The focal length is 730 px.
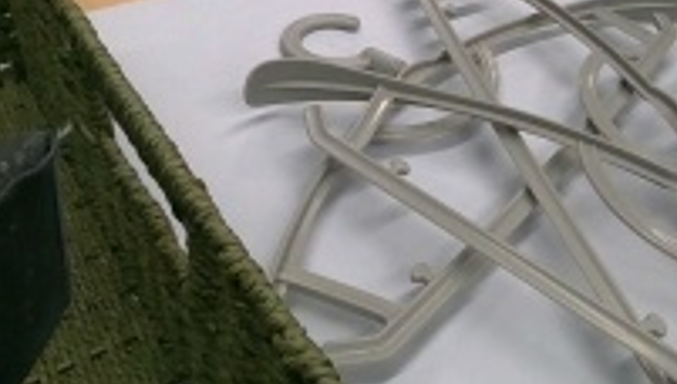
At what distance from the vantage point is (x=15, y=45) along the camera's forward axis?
14.56 inches

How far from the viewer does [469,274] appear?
12.68 inches

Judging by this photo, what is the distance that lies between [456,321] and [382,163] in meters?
0.095

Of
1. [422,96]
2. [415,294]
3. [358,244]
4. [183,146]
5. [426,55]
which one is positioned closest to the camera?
[415,294]

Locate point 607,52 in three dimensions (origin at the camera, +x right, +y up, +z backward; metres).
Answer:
(0.155, 0.081, -0.419)

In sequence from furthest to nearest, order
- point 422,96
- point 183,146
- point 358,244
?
point 422,96, point 183,146, point 358,244

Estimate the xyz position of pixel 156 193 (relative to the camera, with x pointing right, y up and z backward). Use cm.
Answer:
(-8.6, 0.0, -34.5)

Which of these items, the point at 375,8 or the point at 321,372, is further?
the point at 375,8

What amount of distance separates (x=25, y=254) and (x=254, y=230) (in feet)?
0.817

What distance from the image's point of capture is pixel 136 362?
0.906ft

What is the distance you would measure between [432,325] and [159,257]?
0.404 feet

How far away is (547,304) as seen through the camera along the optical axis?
12.68 inches

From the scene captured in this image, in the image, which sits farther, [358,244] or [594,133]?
[594,133]

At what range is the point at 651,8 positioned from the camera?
0.491m

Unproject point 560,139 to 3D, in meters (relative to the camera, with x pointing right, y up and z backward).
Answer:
(0.114, 0.027, -0.377)

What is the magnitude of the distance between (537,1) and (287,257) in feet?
0.828

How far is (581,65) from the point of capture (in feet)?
1.496

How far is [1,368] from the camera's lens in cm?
8.0

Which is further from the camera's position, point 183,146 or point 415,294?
point 183,146

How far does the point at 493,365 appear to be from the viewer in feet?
0.978

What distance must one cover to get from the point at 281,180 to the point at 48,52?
122 mm

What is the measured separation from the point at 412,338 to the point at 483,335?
0.097ft

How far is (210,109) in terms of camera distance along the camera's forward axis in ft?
1.272
